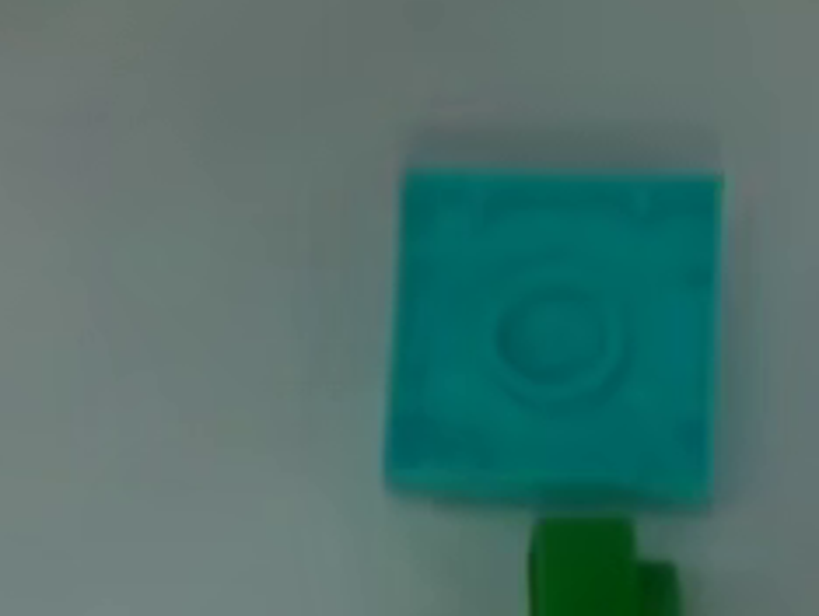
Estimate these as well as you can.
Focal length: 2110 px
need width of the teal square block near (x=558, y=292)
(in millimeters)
31 millimeters.
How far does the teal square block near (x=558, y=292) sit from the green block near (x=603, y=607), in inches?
1.3 inches.
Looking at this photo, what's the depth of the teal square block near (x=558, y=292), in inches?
8.3 inches.
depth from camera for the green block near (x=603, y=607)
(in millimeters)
200 millimeters.
